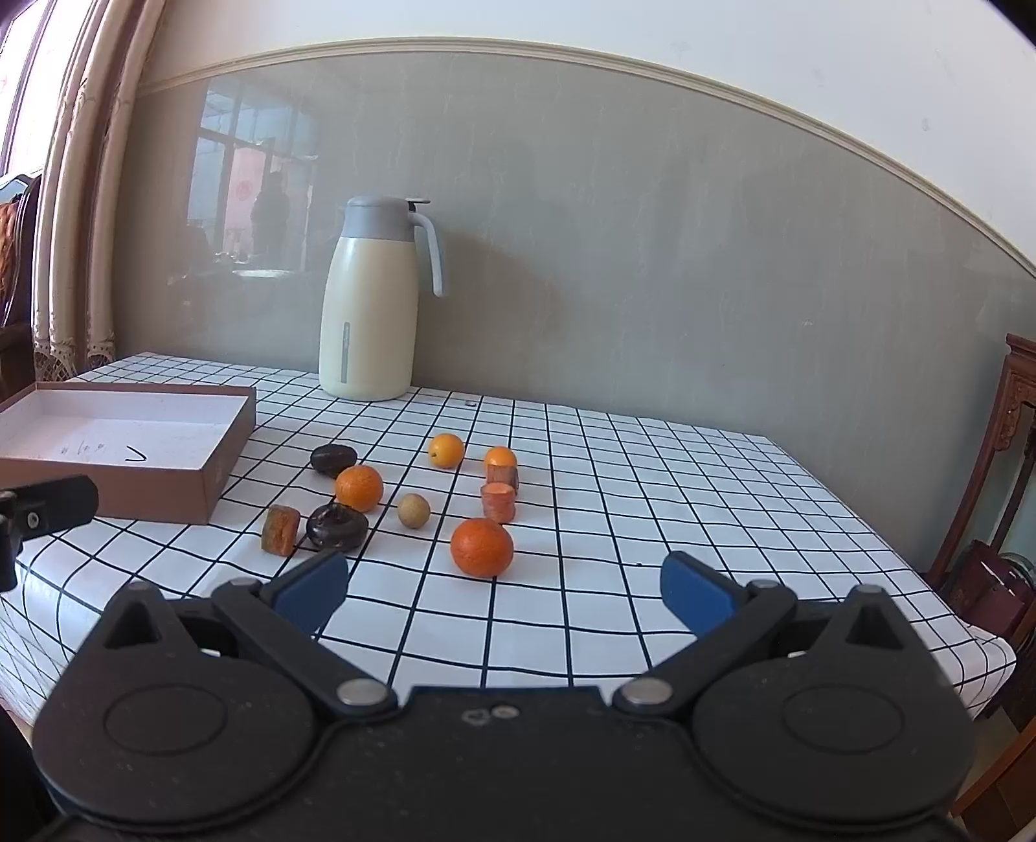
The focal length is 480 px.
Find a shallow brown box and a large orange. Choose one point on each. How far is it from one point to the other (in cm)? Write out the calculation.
Shallow brown box: at (160, 448), depth ≈ 39.7 cm
Large orange: at (480, 545), depth ≈ 30.7 cm
Offset across the image ≈ 33.9 cm
Depth offset = 39.7 − 30.7 = 9.0 cm
Distance = √(offset across the image² + depth offset²) = √(33.9² + 9.0²) = 35.1 cm
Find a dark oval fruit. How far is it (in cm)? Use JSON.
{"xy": [329, 460], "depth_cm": 40.9}
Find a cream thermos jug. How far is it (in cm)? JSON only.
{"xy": [368, 328], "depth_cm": 58.8}
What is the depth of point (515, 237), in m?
0.669
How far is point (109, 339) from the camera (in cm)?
68.3
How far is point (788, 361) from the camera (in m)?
0.705
